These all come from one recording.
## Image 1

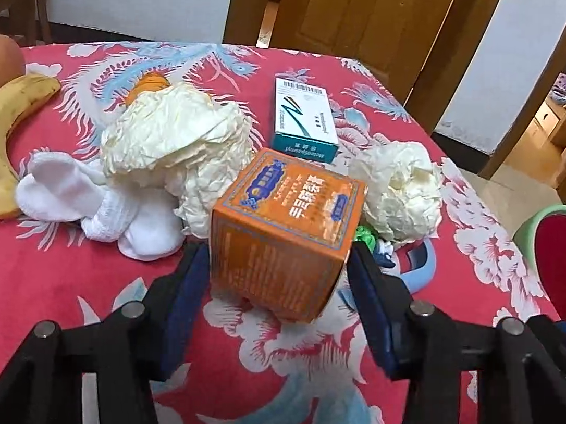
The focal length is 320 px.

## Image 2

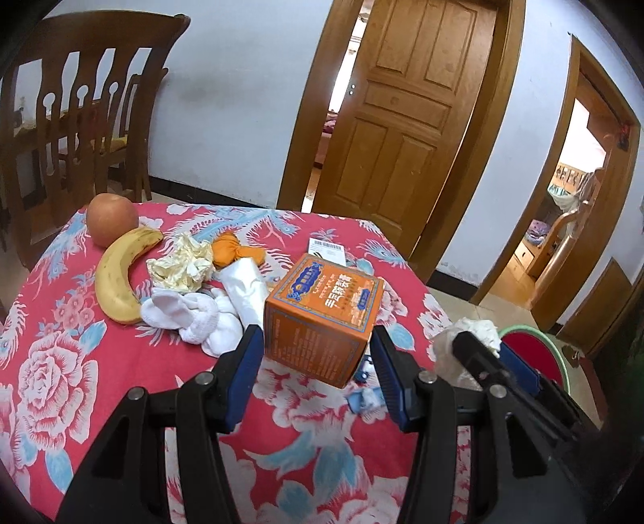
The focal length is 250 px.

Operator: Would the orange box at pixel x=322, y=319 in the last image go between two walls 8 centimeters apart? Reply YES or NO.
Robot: YES
